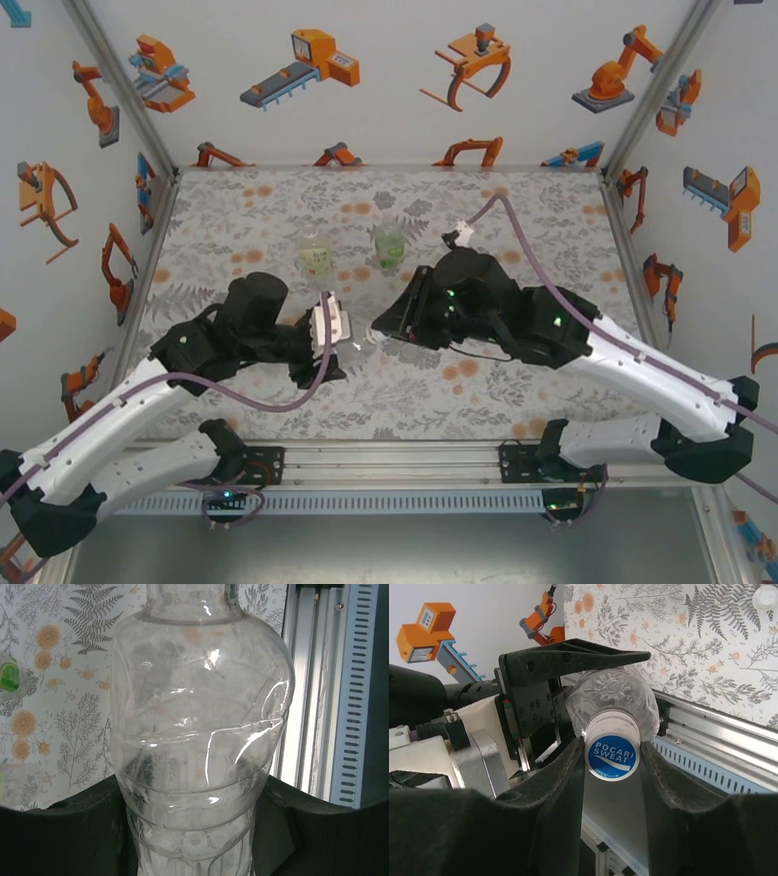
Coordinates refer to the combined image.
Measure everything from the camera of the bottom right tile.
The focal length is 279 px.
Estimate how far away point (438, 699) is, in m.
0.218
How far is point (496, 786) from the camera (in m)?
0.153
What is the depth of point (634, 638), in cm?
53.7
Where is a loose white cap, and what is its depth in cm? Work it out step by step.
Location: (768, 596)
Edges: (766, 584), (766, 610)
Apparent size = 610 - 584 = 26 px
True size ~ 3.1 cm
Distance from the camera = focal length * true size / apparent size = 279 * 3.1 / 26 = 33.3 cm
